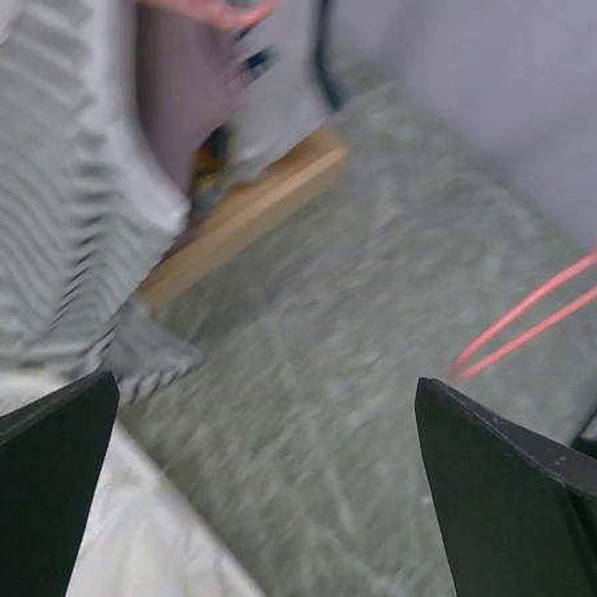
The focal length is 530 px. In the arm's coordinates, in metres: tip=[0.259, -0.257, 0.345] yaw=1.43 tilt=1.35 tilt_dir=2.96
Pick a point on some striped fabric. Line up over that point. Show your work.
Striped fabric: pixel (20, 208)
Going straight down, the gripper lands at: (197, 519)
Gap right in the picture: about -0.131 m
Gap up in the picture: about 0.150 m
Picture right, in the arm's axes = (cos(yaw), sin(yaw)) = (cos(1.43), sin(1.43)) = (0.140, 0.990)
Picture up, in the arm's axes = (-sin(yaw), cos(yaw)) = (-0.990, 0.140)
Move = gap right * picture right + gap up * picture up = -0.131 * (0.140, 0.990) + 0.150 * (-0.990, 0.140) = (-0.167, -0.109) m
Goal = tip + move = (0.259, -0.257) + (-0.167, -0.109) = (0.092, -0.366) m
Distance to move = sqrt((-0.167)^2 + (-0.109)^2) = 0.199 m
Lined up to begin with (within 0.02 m)? 0.199 >= 0.02, so no
